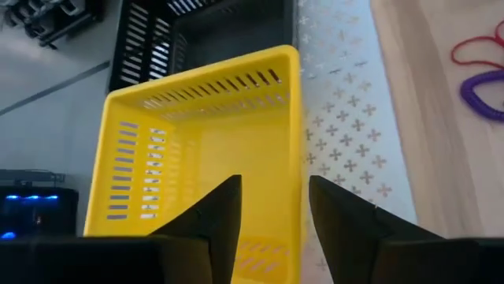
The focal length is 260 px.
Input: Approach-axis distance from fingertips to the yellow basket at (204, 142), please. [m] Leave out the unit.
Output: 0.101
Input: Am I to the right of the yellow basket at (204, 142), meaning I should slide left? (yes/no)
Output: yes
